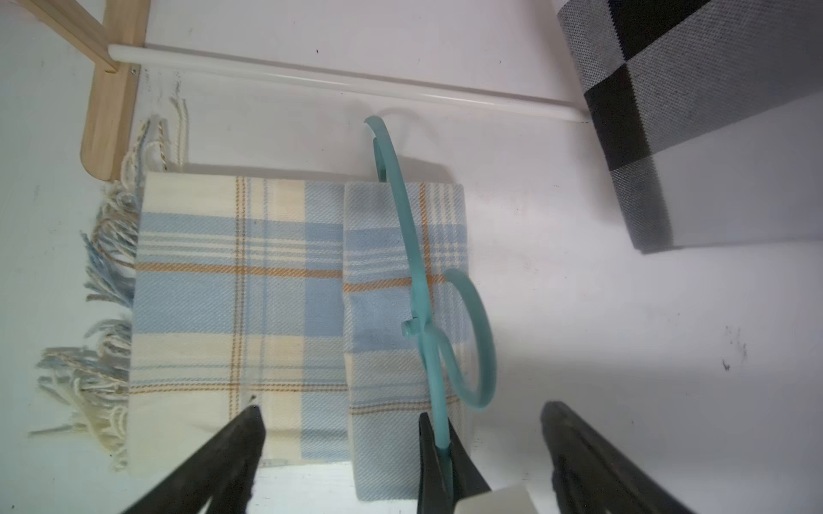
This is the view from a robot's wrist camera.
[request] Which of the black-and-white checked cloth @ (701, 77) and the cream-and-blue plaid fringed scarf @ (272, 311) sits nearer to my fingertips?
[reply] The cream-and-blue plaid fringed scarf.
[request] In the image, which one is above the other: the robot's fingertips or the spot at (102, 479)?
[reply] The robot's fingertips.
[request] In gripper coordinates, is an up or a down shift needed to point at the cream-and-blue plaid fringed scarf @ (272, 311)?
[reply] Down.
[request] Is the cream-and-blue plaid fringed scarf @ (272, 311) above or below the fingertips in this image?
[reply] Above.
